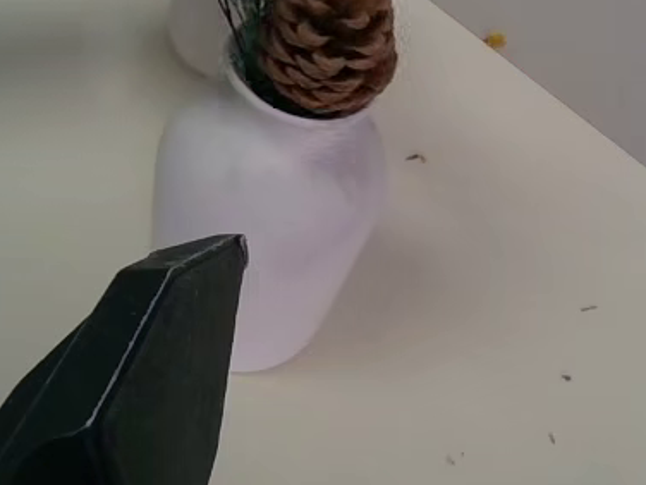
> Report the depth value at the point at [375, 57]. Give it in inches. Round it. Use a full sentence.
The depth of the point at [375, 57] is 7 inches.
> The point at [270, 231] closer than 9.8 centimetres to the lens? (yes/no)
No
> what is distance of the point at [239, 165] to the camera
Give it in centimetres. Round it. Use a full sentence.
Relative to the camera, the point at [239, 165] sits at a depth of 20 centimetres.
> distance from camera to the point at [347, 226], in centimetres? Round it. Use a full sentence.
The point at [347, 226] is at a depth of 21 centimetres.
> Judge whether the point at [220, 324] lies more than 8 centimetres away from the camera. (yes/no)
Yes
